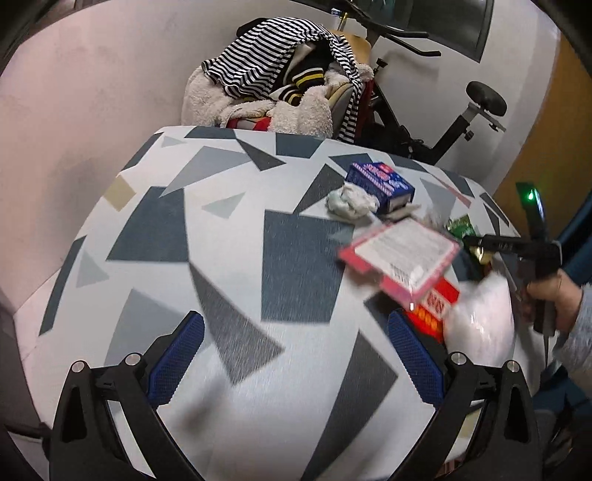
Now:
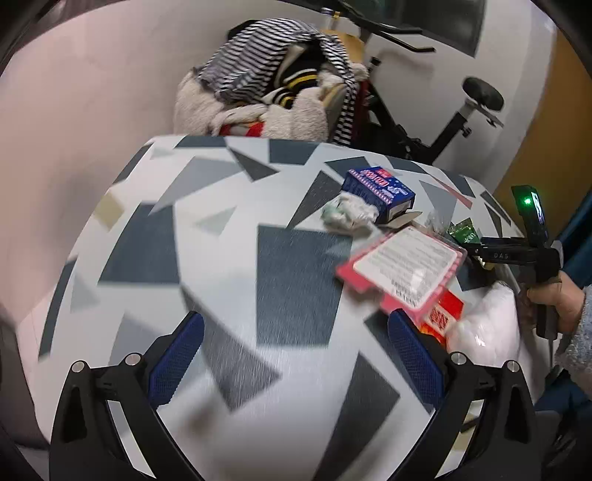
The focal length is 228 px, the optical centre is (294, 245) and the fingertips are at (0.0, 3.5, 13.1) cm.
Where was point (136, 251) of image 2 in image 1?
[146, 230]
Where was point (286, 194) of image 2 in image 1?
[292, 183]
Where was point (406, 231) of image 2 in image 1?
[405, 222]
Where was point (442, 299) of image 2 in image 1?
[438, 285]
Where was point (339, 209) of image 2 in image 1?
[343, 198]
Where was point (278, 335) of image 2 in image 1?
[282, 311]
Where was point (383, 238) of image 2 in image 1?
[383, 227]
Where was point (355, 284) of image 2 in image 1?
[356, 266]
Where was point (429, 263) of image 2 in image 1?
[426, 251]
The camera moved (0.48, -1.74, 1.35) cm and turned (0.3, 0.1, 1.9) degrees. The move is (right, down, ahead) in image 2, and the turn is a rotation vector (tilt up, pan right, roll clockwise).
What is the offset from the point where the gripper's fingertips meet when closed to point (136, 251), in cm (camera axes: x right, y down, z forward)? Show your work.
In image 1: (146, 230)
Lens distortion: too large to triangulate
Depth by eye ≈ 22.5 cm
Right of the camera ≈ -18.8 cm
Down from the camera ≈ 0.6 cm
From the fingertips = (right, down, depth) - fingertips = (-18.8, 0.6, 22.5) - (0.0, 3.5, 13.1) = (-18.8, -2.9, 9.4) cm
Between the fingers? no
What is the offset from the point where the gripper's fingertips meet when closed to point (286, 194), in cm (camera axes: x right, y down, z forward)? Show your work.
In image 1: (292, 183)
Lens distortion: small
With the camera's turn undone = (292, 183) rotated by (-0.3, -0.1, -1.9) degrees = (290, 184)
Shift in y = 184 - 194 = -10 px
Pixels from centre = 184 - 245 = -61 px
Depth = (focal length × move down - pixels from centre × move ahead) / shift = (228 × (-1.74) - (-61) × 1.35) / (-10) = (-396.72 - (-82.35)) / (-10) = -314.37 / (-10) = 31.4 cm
Right of the camera ≈ -1.0 cm
Down from the camera ≈ -7.3 cm
From the fingertips = (right, down, depth) - fingertips = (-1.0, -7.3, 31.4) - (0.0, 3.5, 13.1) = (-1.0, -10.8, 18.3) cm
Between the fingers? no
